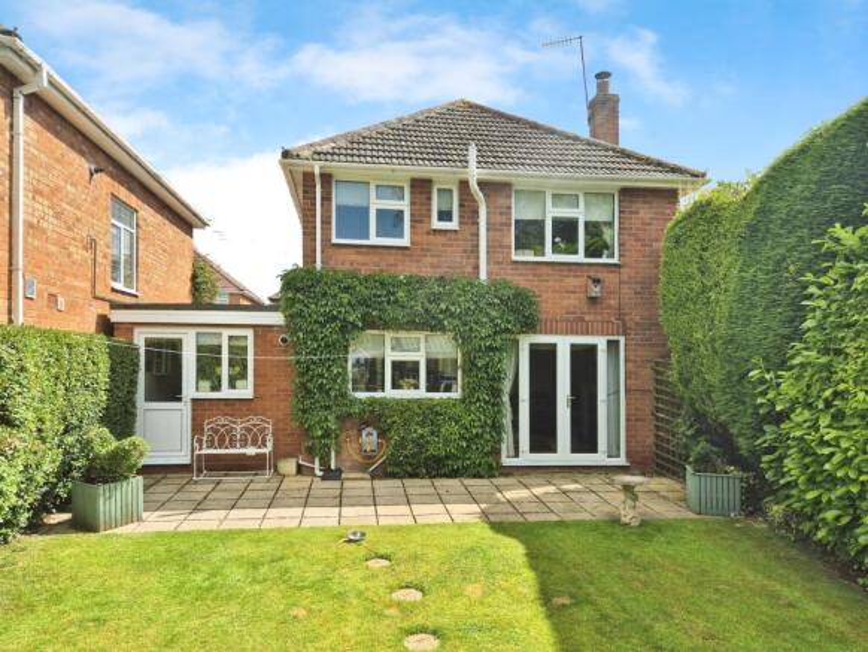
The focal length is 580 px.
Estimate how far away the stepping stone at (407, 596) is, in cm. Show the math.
Edge pixels: (391, 595), (423, 595)
Actual size ~ 27.5 cm
Apparent size = 423 - 391 = 32 px
Distance from the camera = focal length * actual size / apparent size = 580 * 27.5 / 32 = 498.4 cm
